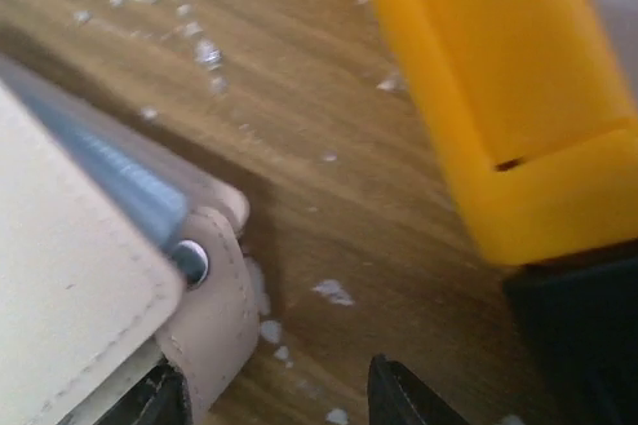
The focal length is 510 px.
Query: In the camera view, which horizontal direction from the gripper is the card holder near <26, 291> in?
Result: left
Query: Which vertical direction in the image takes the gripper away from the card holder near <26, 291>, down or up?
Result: down
